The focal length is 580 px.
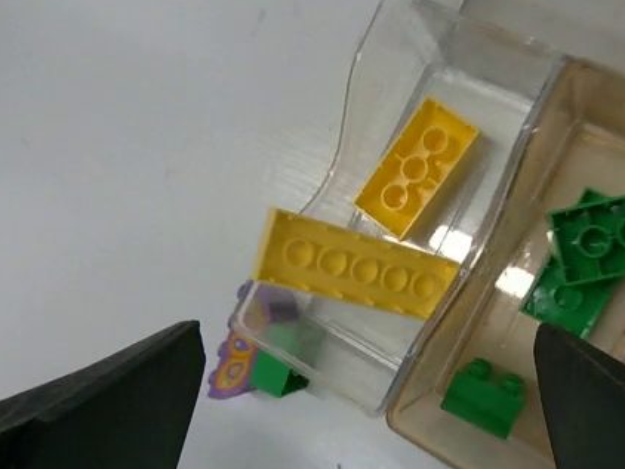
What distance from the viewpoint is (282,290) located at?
0.308 m

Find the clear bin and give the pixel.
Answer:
(373, 90)

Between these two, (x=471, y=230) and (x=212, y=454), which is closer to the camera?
(x=471, y=230)

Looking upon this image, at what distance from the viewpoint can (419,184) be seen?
0.884 ft

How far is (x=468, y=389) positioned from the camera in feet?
0.790

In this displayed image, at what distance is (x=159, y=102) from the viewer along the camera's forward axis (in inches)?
14.45

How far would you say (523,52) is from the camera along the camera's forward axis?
221 mm

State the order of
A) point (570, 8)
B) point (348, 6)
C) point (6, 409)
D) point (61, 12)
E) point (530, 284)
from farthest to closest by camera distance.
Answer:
point (61, 12) → point (348, 6) → point (570, 8) → point (530, 284) → point (6, 409)

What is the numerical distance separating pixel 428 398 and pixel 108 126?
0.260 m

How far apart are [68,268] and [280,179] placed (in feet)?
0.511

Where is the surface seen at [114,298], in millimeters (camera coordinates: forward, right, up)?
(368, -119, -39)

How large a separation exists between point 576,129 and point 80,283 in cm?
30.3

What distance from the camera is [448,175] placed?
26.2 centimetres

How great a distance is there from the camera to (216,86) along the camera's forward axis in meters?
0.351

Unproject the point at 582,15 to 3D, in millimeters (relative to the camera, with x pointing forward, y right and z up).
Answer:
(268, 129, 105)

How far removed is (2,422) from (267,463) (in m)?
0.248

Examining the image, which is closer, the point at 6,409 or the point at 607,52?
the point at 6,409

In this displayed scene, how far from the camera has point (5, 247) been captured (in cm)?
41.0
